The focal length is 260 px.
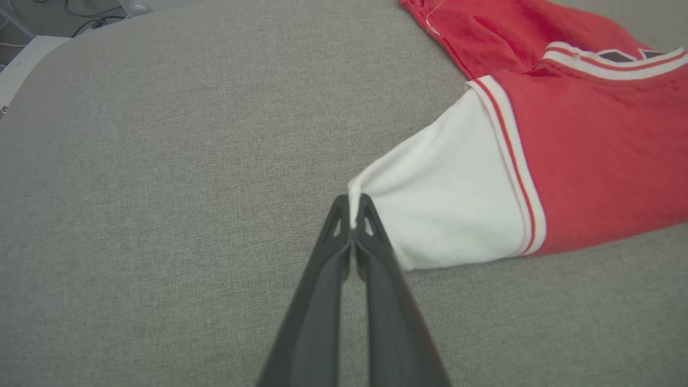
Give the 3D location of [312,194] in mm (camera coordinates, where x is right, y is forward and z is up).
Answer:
(-21, 179, -7)

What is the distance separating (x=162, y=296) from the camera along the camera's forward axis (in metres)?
0.16

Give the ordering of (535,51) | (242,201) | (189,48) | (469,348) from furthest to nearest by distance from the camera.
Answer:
1. (189,48)
2. (535,51)
3. (242,201)
4. (469,348)

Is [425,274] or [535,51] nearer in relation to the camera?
[425,274]

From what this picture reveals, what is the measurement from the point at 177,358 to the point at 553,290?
22.9cm

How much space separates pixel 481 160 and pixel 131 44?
0.33 m

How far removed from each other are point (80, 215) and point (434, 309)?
9.79 inches

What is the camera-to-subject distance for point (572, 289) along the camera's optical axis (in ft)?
0.52

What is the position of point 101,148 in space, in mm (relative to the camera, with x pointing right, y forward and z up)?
(-190, 201, 29)

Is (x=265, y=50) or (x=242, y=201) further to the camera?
(x=265, y=50)

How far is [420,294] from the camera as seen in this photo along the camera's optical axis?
157 millimetres

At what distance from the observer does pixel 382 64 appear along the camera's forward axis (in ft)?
0.73

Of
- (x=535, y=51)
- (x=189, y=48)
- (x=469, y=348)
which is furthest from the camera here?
(x=189, y=48)

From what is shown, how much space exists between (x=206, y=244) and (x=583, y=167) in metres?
0.25

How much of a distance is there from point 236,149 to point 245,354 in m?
0.13

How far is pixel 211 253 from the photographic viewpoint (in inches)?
6.56

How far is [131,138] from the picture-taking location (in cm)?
20.2

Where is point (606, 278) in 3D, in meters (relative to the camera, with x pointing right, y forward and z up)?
(0.169, 0.160, -0.060)

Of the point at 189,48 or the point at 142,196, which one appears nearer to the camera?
the point at 142,196

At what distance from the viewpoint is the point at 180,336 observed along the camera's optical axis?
151mm

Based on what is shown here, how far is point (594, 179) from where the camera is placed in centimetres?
16.3

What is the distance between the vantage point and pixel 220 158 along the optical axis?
0.627 ft

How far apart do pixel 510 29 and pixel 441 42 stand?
5.9cm
